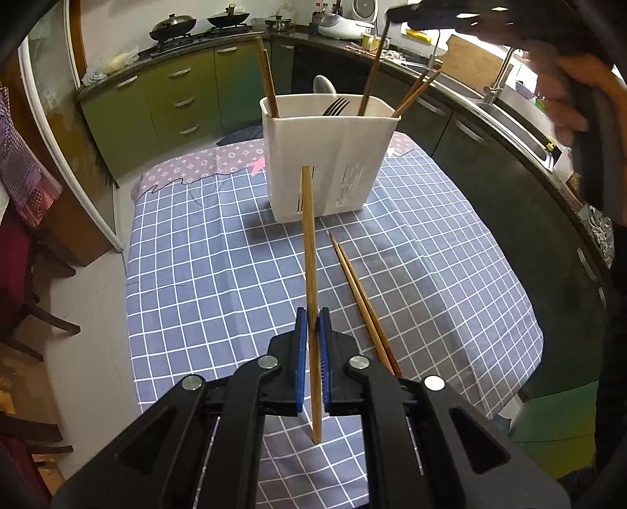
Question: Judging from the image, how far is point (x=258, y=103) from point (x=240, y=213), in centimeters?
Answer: 164.5 cm

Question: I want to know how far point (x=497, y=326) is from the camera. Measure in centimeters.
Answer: 27.3 cm

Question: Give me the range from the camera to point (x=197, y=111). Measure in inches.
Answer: 50.6 in

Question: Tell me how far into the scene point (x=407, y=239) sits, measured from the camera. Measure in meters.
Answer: 0.329 m

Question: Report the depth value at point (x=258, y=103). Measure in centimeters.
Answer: 152.3 cm

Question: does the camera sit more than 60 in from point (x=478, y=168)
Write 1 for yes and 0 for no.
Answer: 0

